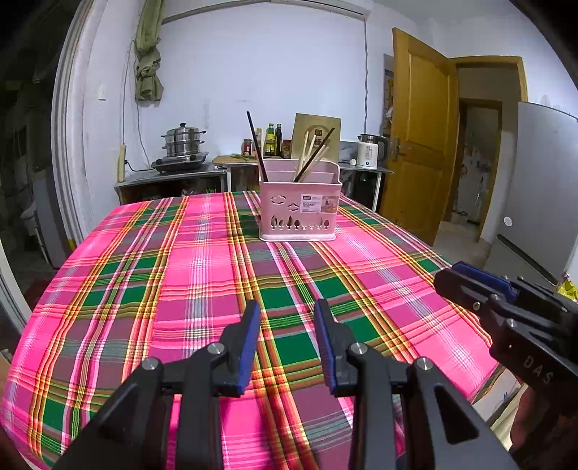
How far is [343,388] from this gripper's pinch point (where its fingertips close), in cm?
7.2

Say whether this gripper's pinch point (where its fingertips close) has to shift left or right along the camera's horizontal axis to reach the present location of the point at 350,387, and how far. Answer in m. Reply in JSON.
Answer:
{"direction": "right", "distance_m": 0.022}

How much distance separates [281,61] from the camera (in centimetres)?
126.6

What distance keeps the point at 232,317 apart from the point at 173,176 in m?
1.149

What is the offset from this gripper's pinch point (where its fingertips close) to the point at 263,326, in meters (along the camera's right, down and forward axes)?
(-0.024, 0.050, 0.100)

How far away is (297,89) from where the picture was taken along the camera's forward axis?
4.598 ft

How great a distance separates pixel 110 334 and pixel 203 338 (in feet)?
0.397

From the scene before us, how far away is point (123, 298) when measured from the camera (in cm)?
24.0

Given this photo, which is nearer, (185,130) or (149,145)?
(185,130)

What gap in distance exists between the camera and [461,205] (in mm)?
2801

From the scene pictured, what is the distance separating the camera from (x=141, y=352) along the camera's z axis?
177 millimetres

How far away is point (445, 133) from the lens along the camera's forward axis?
1380 mm

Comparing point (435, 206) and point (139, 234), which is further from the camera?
point (435, 206)

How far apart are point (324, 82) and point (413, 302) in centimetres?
180.0

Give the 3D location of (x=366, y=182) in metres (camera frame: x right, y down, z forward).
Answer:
(0.650, -0.526, 1.650)

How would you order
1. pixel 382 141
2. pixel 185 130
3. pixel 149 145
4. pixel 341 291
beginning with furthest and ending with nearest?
pixel 149 145, pixel 382 141, pixel 185 130, pixel 341 291

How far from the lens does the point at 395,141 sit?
1345 mm

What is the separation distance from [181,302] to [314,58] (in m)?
1.913

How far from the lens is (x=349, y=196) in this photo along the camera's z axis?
1.725 meters

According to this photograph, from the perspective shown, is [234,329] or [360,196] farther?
[360,196]

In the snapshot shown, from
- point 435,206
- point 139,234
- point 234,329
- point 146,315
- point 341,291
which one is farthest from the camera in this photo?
point 435,206

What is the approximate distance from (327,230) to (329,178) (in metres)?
0.100

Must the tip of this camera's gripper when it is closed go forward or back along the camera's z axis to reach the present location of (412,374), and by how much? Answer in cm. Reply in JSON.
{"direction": "back", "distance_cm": 7.1}

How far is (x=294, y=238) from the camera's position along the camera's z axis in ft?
1.346

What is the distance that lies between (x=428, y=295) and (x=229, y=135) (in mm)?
1652

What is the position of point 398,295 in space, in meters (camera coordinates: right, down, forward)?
(0.158, 0.067, 0.278)

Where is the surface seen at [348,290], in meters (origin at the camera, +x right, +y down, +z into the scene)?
(0.085, 0.057, 0.288)
